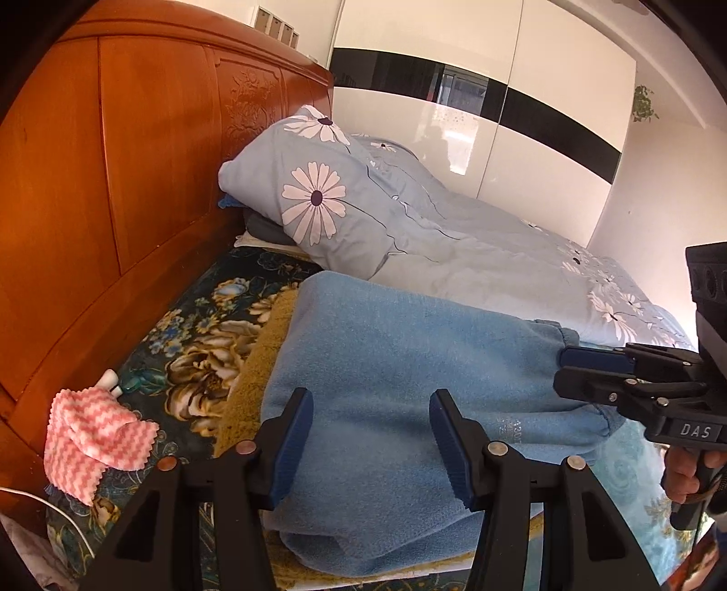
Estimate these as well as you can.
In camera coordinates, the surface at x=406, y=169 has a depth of 98.0 cm.
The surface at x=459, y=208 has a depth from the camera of 113.1 cm.
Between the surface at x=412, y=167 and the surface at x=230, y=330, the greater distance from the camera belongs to the surface at x=412, y=167.
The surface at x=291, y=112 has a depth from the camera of 69.3 cm.
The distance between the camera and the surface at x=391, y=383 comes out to 12.4 cm.
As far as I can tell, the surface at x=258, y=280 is 53.8 cm from the camera.
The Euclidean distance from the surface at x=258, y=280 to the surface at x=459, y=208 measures 96.0 cm.
